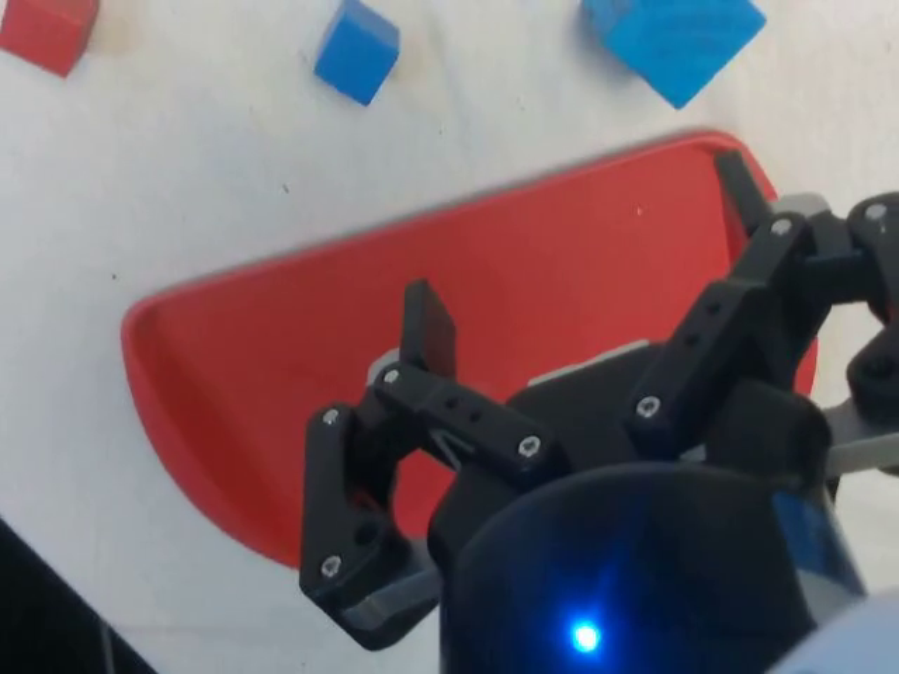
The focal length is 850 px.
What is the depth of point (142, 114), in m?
0.411
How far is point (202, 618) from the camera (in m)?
0.681
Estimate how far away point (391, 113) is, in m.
0.413
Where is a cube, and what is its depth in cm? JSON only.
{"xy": [45, 31], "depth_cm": 36.2}
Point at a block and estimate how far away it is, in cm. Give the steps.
Pixel: (360, 49)
Edge pixels: (326, 32), (389, 70)
Span in the image = √((389 - 326)² + (70 - 32)²) = 74 px
Actual span ≈ 3.0 cm
Depth = focal length · actual span / span in the image = 850 · 3.0 / 74 = 34.5 cm
